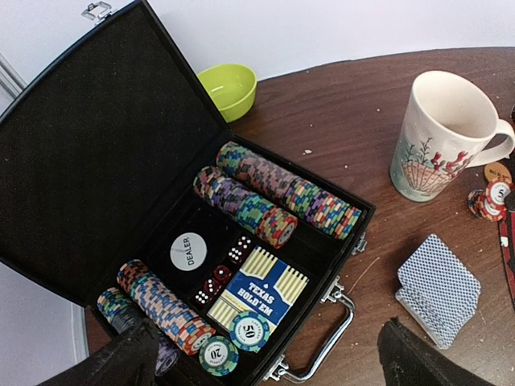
1. Is the claim 'the white patterned mug is not on the right side of the photo' correct?
no
2. If the gripper shifted slightly right, as seen from its camera, would its distance to the white patterned mug become smaller or larger?
smaller
